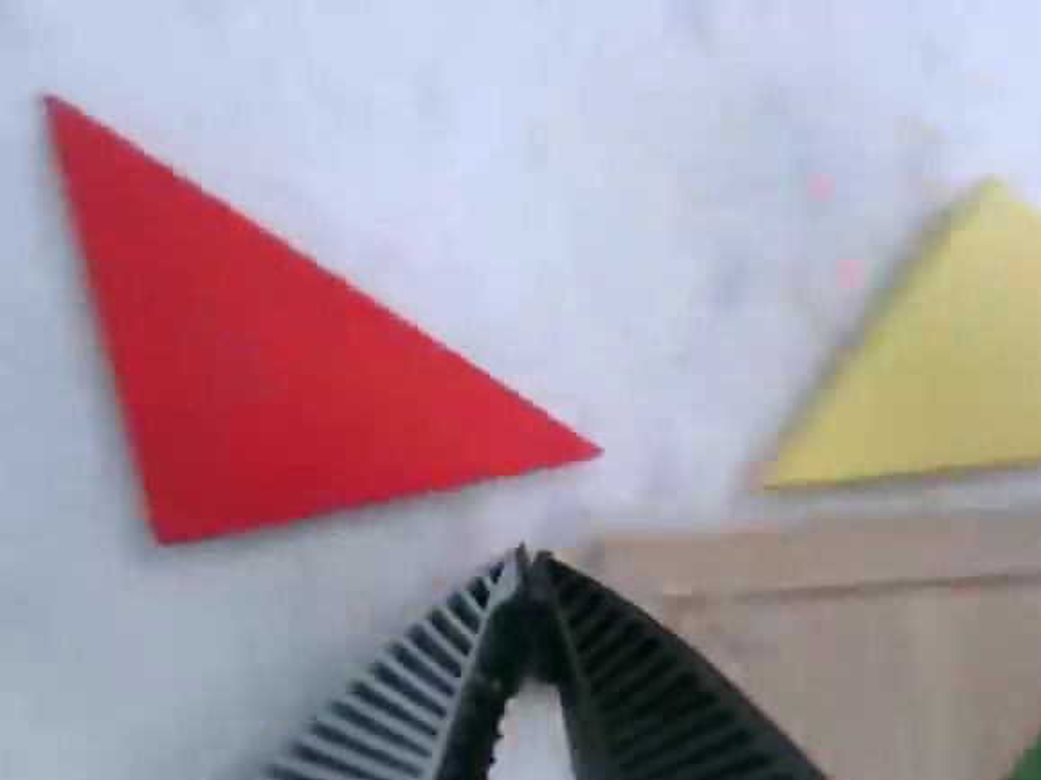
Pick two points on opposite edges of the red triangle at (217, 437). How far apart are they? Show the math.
Physical span ≈ 4.5 cm
Edge pixels: (155, 534), (325, 271)
Span in pixels = √((325 − 155)² + (534 − 271)²) = 313 px
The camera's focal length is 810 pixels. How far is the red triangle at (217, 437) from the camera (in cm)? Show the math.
Depth = focal length × physical span / span in pixels = 810 × 4.5 / 313 = 11.6 cm
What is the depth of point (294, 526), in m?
0.13
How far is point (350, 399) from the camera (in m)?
0.12
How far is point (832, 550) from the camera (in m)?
0.13
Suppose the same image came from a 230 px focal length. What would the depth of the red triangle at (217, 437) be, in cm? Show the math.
Depth = focal length × physical span / span in pixels = 230 × 4.5 / 313 = 3.3 cm
